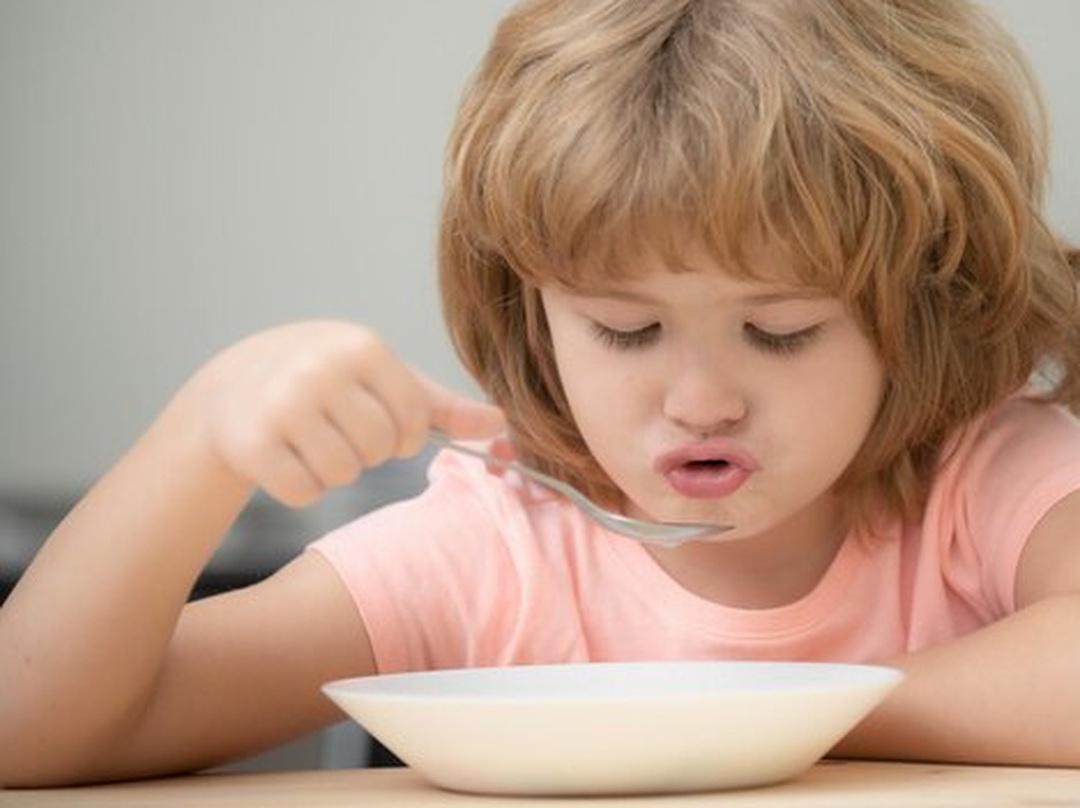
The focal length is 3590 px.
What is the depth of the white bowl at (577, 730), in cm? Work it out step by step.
Endpoints: (324, 694), (888, 694)
Real size ≈ 21.2 cm
Size in pixels = 888 − 324 = 564 px
Distance = focal length × real size ÷ size in pixels = 3590 × 21.2 ÷ 564 = 134.9 cm
